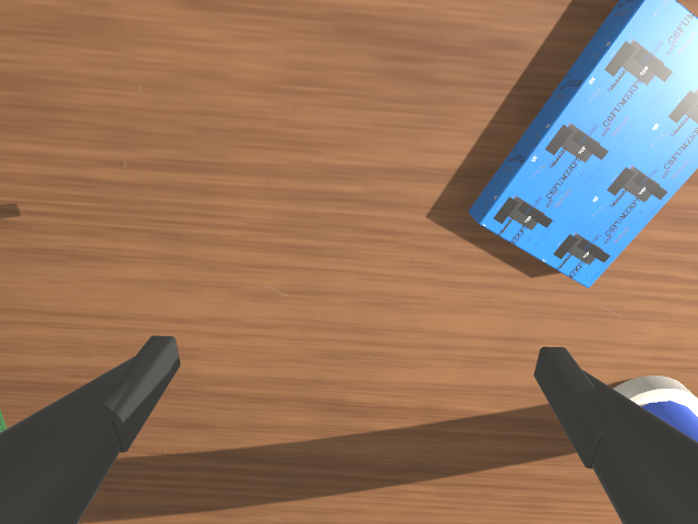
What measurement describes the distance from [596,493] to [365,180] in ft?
1.35

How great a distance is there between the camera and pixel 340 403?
38.6cm

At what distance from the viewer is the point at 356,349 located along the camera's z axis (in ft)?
1.19

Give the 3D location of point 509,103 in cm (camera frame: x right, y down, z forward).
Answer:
(10.8, -10.6, 28.1)

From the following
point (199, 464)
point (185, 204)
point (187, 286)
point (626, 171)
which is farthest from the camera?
point (199, 464)

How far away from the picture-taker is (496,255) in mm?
326

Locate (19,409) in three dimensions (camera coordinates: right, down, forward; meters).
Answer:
(-0.305, 0.137, 0.387)

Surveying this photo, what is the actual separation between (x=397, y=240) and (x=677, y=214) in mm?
210

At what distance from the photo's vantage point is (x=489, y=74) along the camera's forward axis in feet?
0.90

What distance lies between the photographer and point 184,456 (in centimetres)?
41.2

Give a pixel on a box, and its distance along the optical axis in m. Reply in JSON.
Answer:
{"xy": [603, 144], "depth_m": 0.263}

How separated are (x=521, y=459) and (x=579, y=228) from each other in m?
0.25

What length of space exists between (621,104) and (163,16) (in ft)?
0.94

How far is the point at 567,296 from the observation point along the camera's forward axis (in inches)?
13.42

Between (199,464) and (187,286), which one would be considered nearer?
(187,286)

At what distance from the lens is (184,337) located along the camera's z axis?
1.167 ft

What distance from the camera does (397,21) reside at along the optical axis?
0.26 meters

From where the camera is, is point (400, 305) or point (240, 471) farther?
point (240, 471)
